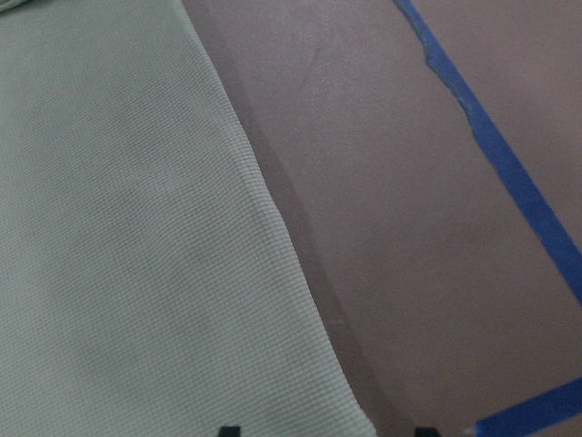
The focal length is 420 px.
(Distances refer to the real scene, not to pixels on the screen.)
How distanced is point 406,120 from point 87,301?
6.53 inches

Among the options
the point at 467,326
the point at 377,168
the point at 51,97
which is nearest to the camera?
the point at 467,326

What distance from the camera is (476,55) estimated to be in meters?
0.182

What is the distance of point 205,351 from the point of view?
0.172 meters

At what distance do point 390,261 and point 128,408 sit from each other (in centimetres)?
12.5

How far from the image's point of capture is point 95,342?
7.40 inches

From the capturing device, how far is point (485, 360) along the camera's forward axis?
15.2cm

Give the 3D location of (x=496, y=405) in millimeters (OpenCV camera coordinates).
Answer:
(72, 66, 148)

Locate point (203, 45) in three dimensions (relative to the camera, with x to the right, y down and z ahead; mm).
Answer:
(-46, -89, 218)

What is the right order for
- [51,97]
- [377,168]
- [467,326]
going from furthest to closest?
[51,97]
[377,168]
[467,326]

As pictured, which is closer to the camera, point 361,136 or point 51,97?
point 361,136

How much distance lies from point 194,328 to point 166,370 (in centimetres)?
2.0

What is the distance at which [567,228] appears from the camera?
0.514 feet

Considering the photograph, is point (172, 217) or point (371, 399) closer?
point (371, 399)

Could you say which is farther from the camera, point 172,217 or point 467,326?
point 172,217

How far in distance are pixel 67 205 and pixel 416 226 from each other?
0.168 m

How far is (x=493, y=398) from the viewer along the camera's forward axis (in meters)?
0.148

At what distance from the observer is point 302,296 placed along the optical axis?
6.61 inches

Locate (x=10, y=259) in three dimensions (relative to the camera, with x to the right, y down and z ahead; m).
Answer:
(-0.142, 0.021, 0.211)

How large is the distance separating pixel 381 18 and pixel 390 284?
0.407 feet

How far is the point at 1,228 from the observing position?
0.713 ft

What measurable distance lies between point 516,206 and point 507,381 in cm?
6.5

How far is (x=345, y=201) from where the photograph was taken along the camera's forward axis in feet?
0.588
